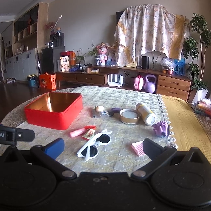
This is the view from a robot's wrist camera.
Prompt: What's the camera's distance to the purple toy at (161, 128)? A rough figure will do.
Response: 0.32 metres

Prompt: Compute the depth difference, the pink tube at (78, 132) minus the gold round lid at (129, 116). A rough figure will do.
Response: -0.08 metres

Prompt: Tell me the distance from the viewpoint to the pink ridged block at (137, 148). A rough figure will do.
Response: 0.30 metres

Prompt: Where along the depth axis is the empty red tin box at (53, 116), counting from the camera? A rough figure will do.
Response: 0.35 metres

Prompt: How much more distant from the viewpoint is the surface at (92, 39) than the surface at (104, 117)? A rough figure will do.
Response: 1.64 metres

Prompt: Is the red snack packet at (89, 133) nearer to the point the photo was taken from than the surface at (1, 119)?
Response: yes

